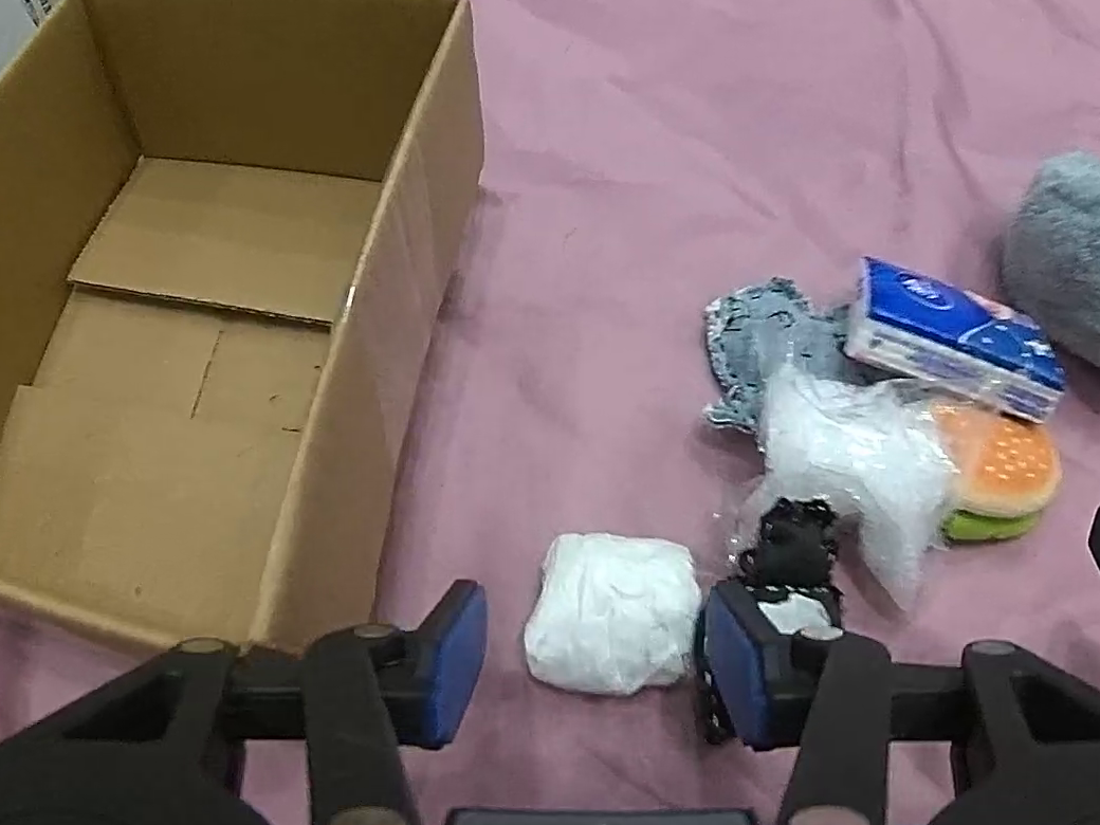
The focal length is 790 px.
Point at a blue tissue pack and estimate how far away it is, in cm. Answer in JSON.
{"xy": [951, 333], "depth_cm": 22.5}
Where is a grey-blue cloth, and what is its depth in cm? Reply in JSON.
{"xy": [756, 333], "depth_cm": 25.9}
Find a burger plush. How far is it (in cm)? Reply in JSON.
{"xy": [1000, 476], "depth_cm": 22.0}
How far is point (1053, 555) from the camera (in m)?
0.230
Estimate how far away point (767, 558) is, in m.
0.201
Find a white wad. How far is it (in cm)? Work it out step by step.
Location: (613, 625)
Edge pixels: (602, 695), (622, 536)
Apparent size = √((622 - 602)² + (695 - 536)²) = 160 px
True size ≈ 4.4 cm
Depth = focal length · true size / apparent size = 790 · 4.4 / 160 = 21.7 cm
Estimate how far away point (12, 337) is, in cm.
22.1
